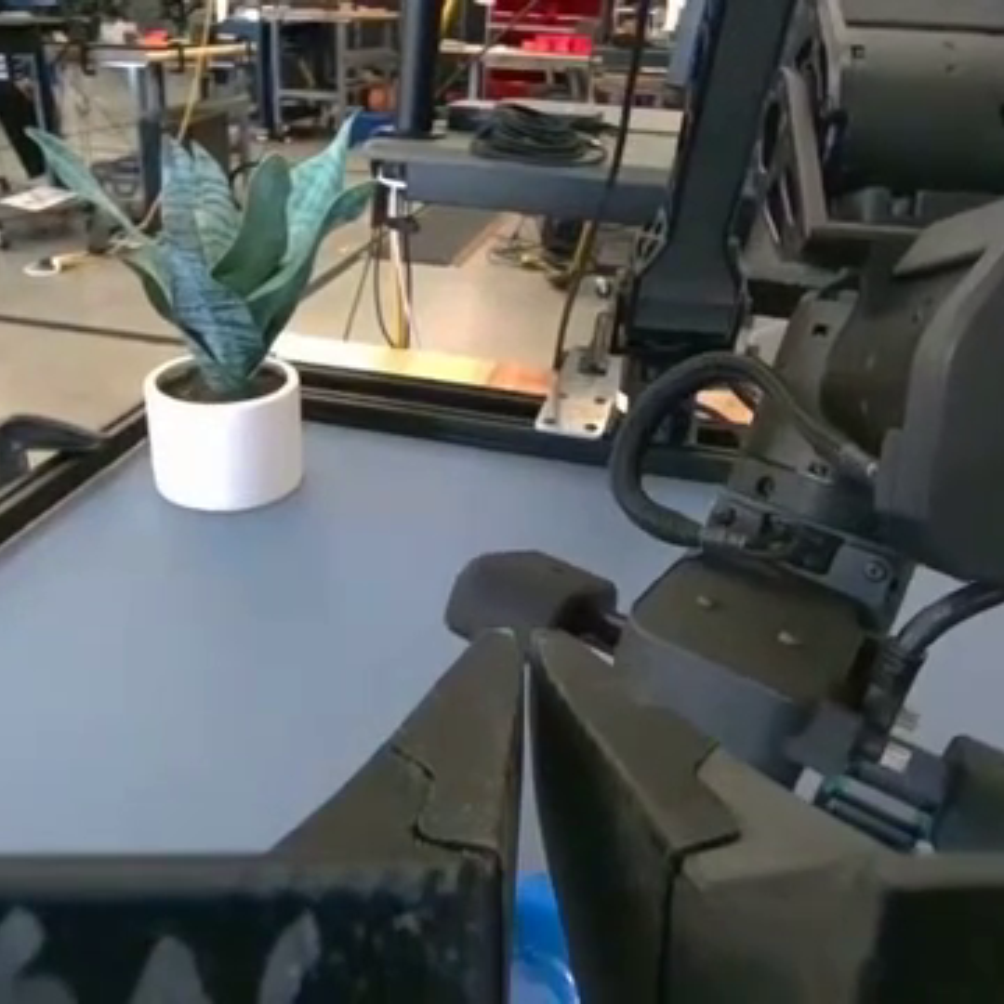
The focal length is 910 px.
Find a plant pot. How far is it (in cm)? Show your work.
Pixel: (227, 447)
Edge pixels: (149, 435), (302, 435)
Apparent size = 302 - 149 = 153 px
Physical size: about 9.9 cm
Distance from the camera = focal length * physical size / apparent size = 910 * 9.9 / 153 = 58.9 cm
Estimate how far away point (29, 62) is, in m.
4.382
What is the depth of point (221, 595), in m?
0.513
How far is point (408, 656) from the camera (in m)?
0.472
